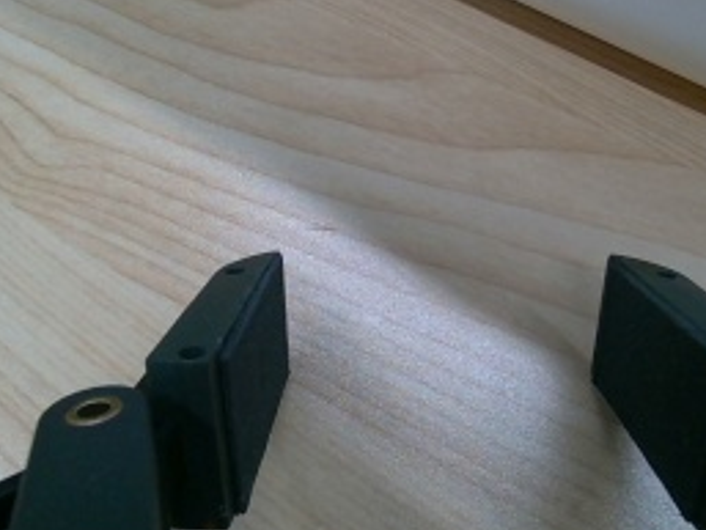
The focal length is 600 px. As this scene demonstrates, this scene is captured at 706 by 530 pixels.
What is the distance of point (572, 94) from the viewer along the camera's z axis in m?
0.138

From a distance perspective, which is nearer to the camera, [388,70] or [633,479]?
[633,479]

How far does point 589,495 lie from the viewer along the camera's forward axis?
9.3 centimetres

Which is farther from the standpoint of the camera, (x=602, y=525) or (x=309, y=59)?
(x=309, y=59)

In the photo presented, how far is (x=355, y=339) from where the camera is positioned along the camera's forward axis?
11.0 cm

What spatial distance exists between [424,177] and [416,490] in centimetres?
6.4

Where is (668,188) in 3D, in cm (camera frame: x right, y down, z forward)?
(6.7, -1.6, 12.3)

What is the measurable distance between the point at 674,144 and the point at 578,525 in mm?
86

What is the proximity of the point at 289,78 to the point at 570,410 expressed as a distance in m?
0.098

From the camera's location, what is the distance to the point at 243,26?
0.156 m

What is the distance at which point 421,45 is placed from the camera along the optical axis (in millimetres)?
149

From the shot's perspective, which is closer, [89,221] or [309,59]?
[89,221]

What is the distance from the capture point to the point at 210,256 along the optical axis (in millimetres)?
121

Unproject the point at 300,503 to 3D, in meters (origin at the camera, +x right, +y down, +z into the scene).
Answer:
(-0.008, 0.039, 0.096)

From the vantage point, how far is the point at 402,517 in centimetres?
9.4

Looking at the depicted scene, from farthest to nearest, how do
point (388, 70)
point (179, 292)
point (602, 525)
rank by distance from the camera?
1. point (388, 70)
2. point (179, 292)
3. point (602, 525)

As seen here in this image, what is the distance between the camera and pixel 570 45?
146mm

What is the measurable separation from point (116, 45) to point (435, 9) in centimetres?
8.1

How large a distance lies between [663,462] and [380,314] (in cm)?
5.5

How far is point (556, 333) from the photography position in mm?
108

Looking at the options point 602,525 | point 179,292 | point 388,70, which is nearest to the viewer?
point 602,525

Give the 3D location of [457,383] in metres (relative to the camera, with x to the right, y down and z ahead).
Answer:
(0.019, 0.021, 0.104)

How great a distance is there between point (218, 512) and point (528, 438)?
0.053m
